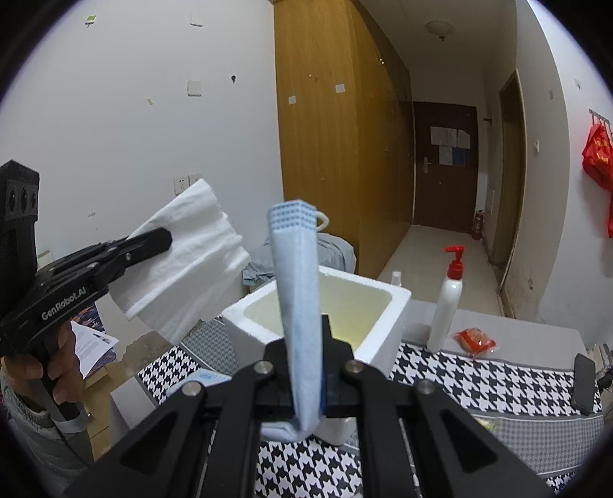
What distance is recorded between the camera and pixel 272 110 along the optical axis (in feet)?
4.547

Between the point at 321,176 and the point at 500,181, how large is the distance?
2.204m

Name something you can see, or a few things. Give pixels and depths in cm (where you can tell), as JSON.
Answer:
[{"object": "counter", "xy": [498, 383]}, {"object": "smooth white pump bottle", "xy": [446, 307], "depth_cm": 33.0}, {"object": "crinkled red packet", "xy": [475, 341], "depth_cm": 34.4}]

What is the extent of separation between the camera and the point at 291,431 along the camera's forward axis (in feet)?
0.229

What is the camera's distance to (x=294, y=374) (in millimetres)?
69

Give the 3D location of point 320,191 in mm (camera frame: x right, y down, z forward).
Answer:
(90, -465, 1525)

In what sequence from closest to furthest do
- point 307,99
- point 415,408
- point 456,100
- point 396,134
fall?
point 415,408 < point 307,99 < point 396,134 < point 456,100

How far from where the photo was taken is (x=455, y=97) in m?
2.366

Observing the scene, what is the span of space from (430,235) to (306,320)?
11.760ft

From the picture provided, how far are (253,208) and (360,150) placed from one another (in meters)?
0.765

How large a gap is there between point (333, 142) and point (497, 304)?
1.873 meters

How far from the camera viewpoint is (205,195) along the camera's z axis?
0.169 metres

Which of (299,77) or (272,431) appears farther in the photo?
(299,77)

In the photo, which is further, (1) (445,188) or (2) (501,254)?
(1) (445,188)

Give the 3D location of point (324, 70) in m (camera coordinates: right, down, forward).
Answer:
(0.111, -1.214, 1.133)

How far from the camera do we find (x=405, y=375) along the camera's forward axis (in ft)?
1.102

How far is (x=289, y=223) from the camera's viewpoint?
0.082 metres

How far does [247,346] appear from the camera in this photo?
249mm
